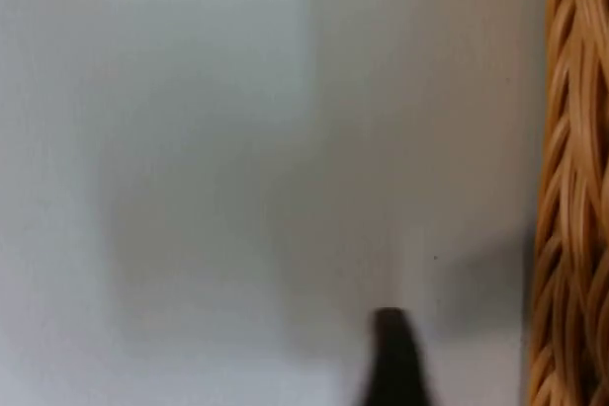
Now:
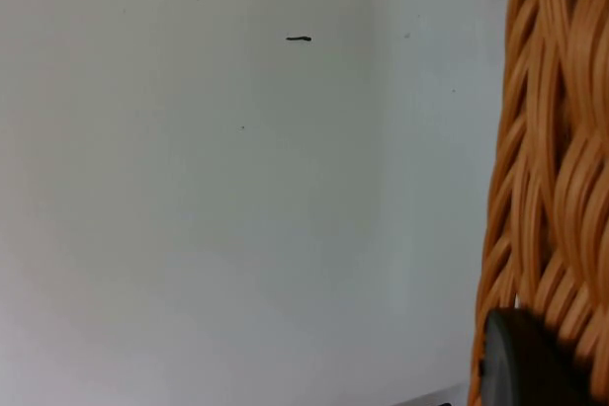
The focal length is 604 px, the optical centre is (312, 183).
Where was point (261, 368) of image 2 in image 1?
out of view
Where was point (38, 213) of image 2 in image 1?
out of view
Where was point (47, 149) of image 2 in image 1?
out of view
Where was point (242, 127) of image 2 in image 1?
out of view
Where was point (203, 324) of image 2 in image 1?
out of view
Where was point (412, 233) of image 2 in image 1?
out of view
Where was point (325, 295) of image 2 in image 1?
out of view
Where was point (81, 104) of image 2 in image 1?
out of view
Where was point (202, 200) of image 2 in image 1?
out of view
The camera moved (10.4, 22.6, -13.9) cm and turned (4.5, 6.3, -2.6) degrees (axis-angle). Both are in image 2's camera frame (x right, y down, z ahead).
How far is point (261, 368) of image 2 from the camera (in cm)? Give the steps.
In image 1: out of view, so can't triangulate
Depth by eye ≈ 36.4 cm
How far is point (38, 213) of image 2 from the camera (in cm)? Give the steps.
In image 1: out of view, so can't triangulate
Depth by eye ≈ 30.1 cm
